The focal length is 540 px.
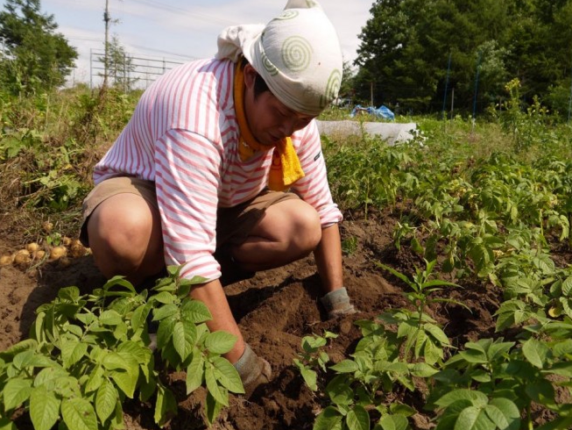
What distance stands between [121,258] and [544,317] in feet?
4.90

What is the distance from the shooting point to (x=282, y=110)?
1873 millimetres

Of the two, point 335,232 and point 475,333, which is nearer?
point 475,333

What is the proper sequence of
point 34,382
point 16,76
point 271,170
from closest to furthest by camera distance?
1. point 34,382
2. point 271,170
3. point 16,76

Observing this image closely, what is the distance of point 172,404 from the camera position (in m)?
1.64

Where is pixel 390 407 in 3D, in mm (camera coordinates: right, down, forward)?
(298, 551, 1556)

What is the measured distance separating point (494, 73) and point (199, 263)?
26.3 m

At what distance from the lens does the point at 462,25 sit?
31218 millimetres

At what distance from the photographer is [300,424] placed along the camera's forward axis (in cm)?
179

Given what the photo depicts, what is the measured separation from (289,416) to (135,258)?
0.85 m

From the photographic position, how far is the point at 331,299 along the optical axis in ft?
8.18

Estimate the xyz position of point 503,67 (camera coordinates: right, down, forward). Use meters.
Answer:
(10.07, -6.84, 25.18)

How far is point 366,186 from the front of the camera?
3.64 m

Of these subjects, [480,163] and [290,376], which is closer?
[290,376]

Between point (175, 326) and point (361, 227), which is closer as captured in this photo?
point (175, 326)

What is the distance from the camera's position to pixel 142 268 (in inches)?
88.4

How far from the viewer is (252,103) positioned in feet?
6.35

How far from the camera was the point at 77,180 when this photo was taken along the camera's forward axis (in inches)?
149

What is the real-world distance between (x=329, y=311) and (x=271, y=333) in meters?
0.34

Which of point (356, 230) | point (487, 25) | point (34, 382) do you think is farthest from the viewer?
point (487, 25)

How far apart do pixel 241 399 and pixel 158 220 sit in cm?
77

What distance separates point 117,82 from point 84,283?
528 centimetres

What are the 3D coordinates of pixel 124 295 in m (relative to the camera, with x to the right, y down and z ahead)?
(-0.51, 0.25, 1.71)
